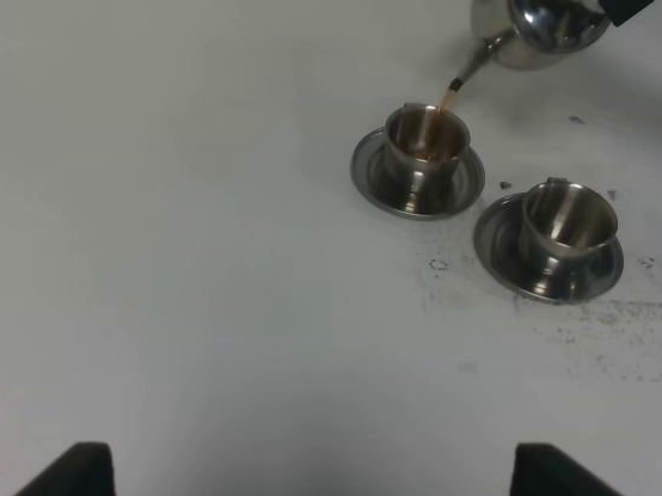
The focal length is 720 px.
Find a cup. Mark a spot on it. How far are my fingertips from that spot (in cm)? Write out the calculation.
Where the fingertips would meet: pixel (317, 468), depth ≈ 12.4 cm
Cup: pixel (569, 220), depth ≈ 46.7 cm
Ahead = object depth - fingertip depth = 46.7 - 12.4 = 34.3 cm
Right of the fingertips ≈ 17.0 cm
Down from the fingertips ≈ -7.6 cm
Distance = sqrt(ahead^2 + right^2 + down^2) = sqrt(34.3^2 + 17.0^2 + (-7.6)^2) = 39.0 cm
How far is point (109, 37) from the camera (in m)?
0.600
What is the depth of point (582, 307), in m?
0.455
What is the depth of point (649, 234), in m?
0.500
